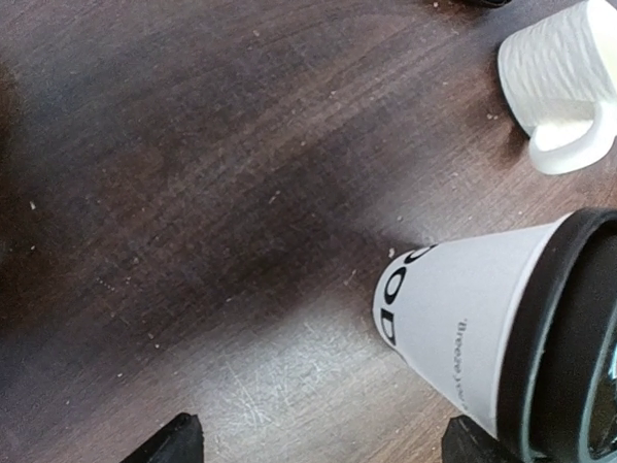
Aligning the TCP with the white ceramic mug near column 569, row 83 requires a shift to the right.
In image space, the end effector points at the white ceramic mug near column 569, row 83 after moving up.
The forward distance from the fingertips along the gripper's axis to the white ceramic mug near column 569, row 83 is 4.8in.
